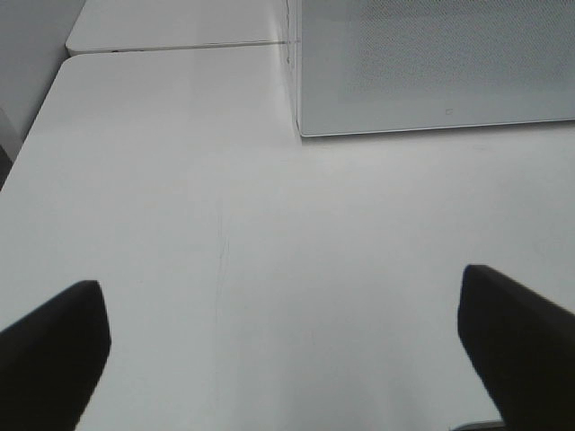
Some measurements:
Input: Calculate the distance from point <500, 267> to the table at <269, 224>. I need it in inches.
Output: My estimate is 9.0 in.
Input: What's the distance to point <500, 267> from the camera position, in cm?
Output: Approximately 42.8 cm.
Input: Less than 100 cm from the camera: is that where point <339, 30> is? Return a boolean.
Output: true
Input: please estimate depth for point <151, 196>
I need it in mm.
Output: Roughly 504 mm.
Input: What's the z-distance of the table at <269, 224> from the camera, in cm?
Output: It's about 47.1 cm away.
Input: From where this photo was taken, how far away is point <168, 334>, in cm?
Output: About 39.4 cm.
